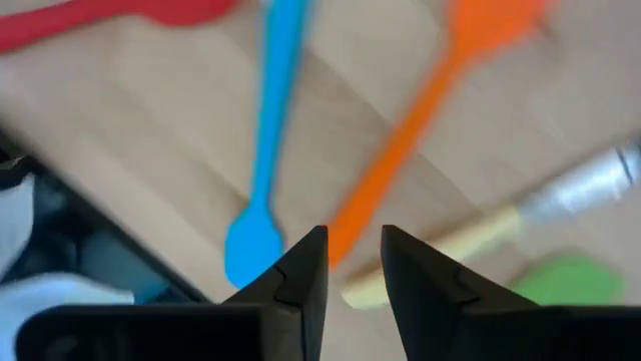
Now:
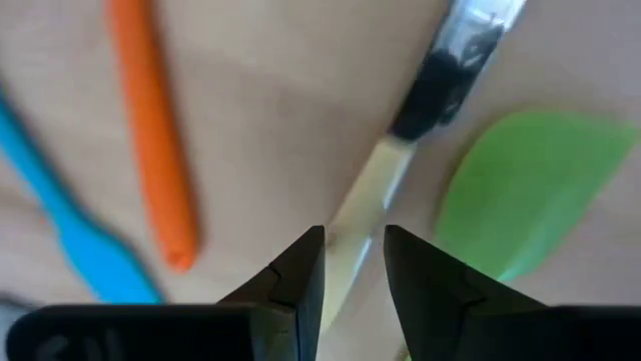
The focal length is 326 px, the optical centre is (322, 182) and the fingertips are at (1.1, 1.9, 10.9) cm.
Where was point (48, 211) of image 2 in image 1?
[249, 203]
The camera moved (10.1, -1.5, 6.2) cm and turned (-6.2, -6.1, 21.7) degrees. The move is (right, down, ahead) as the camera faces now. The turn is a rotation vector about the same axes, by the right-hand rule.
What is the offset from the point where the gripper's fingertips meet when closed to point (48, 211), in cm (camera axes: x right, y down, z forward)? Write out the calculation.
Match in image 1: (249, 203)
Lens distortion: small
Without the rotation = (249, 203) rotated by (6.2, 6.1, -21.7) degrees = (290, 187)
Shift in x = 290 - 48 = 242 px
Pixels from centre = 290 - 322 = -32 px
Depth = (focal length × move right - pixels from centre × move ahead) / shift = (326 × 10.1 - (-32) × 6.2) / 242 = (3292.6 - (-198.4)) / 242 = 3491 / 242 = 14.4 cm
Right of the camera ≈ -12.3 cm
Down from the camera ≈ 1.3 cm
From the fingertips = (right, down, depth) - fingertips = (-12.3, 1.3, 14.4) - (1.1, 1.9, 10.9) = (-13.4, -0.6, 3.5) cm
Would the fingertips close on that exact spot? no
